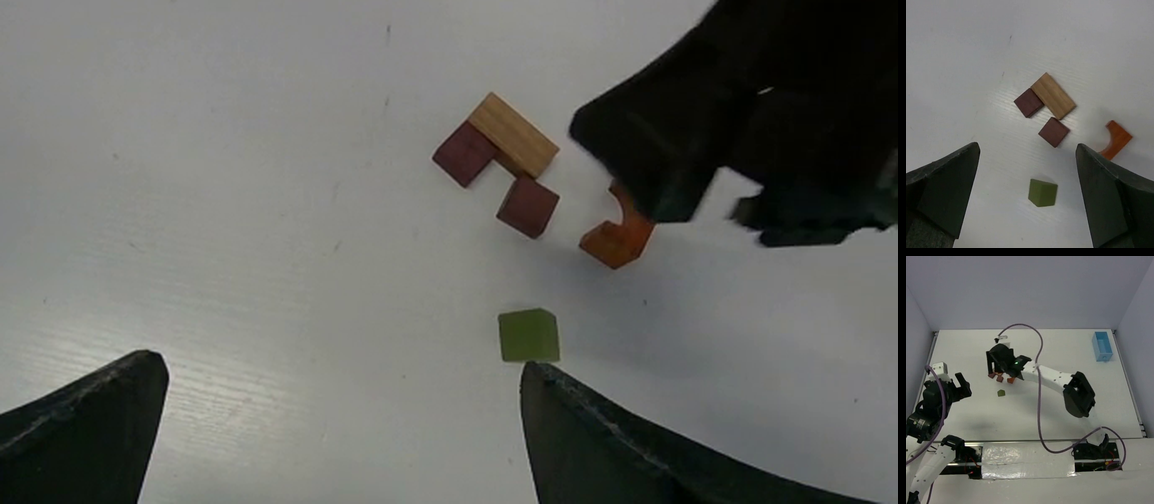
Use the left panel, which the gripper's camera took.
Query: State the lateral offset of the green block at column 528, row 335 with respect to the gripper tips. Reply in plain English.
Result: Looks like 10.3 centimetres right.
Query: How far is the green block at column 528, row 335 in front of your fingers, counting only the direction they point? Reply in plain English.
Result: Roughly 15.3 centimetres ahead of the tips.
